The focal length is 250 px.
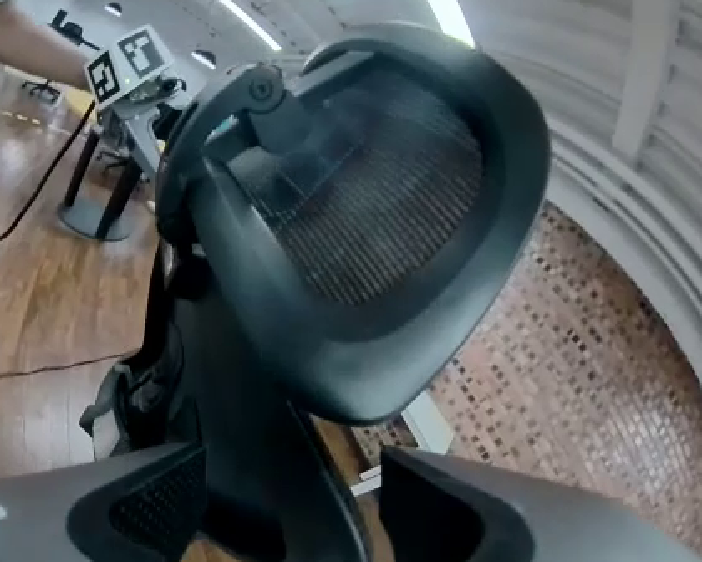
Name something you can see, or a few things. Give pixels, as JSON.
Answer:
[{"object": "backrest", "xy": [381, 201]}]

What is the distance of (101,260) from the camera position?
1082 mm

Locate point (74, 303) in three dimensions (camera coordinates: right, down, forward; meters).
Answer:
(-1.328, 0.059, 0.769)

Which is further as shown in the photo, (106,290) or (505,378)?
(505,378)

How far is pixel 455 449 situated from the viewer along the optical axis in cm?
150.5

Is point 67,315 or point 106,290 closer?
point 67,315

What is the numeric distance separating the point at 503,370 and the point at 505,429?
38.1cm

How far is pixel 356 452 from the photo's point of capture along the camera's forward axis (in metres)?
1.809

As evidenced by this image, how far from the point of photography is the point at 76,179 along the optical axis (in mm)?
1042

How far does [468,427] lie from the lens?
1.524 meters

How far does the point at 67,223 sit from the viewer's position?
3.231 ft

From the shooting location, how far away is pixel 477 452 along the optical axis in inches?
56.52

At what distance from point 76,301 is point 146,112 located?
4.168ft

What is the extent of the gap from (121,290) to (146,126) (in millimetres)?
1409

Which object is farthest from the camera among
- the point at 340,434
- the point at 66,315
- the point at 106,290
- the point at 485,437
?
the point at 340,434

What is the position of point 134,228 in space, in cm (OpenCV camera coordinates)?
(-168.9, -49.3, 155.6)

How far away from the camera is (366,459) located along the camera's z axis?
1.743m

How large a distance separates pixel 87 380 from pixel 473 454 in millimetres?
2230
